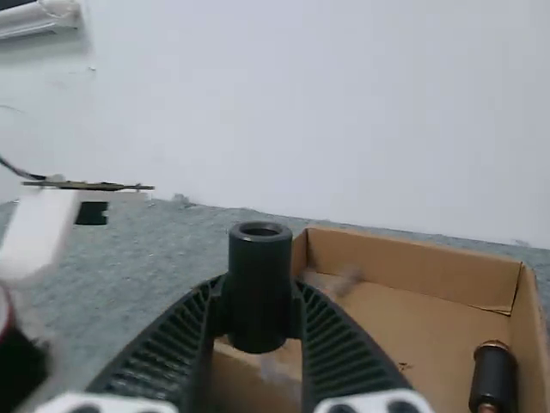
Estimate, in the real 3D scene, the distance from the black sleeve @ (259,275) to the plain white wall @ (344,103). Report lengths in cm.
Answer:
32.4cm.
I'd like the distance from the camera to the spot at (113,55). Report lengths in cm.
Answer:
51.3cm.
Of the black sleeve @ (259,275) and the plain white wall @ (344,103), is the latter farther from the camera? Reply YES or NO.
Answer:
YES.
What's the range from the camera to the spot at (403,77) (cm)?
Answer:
36.5cm.
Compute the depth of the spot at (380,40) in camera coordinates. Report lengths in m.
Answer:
0.363m.
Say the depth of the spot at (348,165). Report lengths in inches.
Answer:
16.5in.
